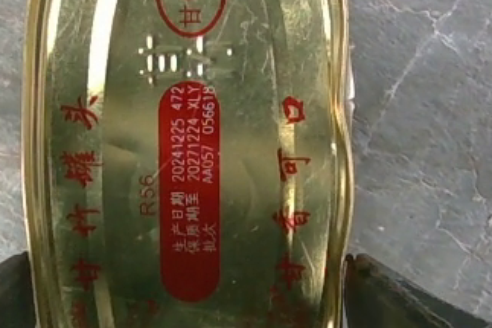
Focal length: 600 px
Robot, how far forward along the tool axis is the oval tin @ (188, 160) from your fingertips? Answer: 0.4 inches.
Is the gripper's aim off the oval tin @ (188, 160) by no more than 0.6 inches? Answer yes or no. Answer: No
